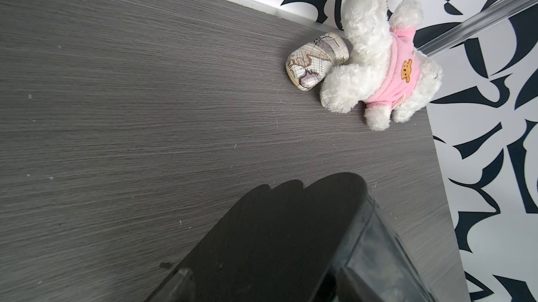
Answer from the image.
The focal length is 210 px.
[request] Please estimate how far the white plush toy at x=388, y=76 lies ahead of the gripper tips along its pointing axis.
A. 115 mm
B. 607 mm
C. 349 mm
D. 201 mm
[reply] C. 349 mm
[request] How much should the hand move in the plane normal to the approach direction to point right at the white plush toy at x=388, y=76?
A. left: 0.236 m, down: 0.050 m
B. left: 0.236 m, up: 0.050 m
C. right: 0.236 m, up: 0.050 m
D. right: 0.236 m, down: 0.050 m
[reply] C. right: 0.236 m, up: 0.050 m
